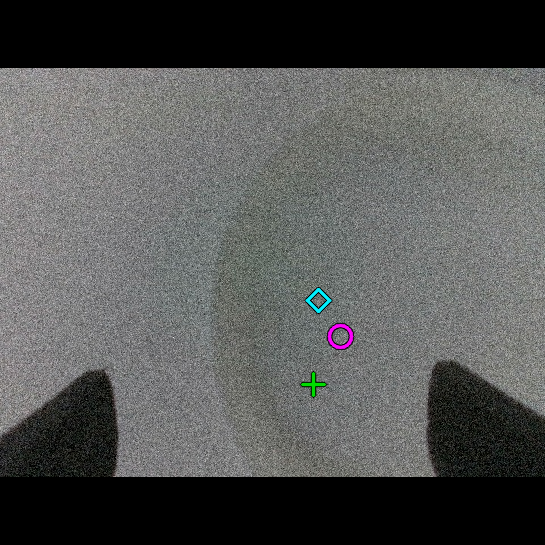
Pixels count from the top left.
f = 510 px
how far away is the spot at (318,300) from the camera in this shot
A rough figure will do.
21 centimeters
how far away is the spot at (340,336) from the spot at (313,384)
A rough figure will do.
2 centimeters
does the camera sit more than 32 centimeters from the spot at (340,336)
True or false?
false
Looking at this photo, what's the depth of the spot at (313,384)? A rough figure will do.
20 centimeters
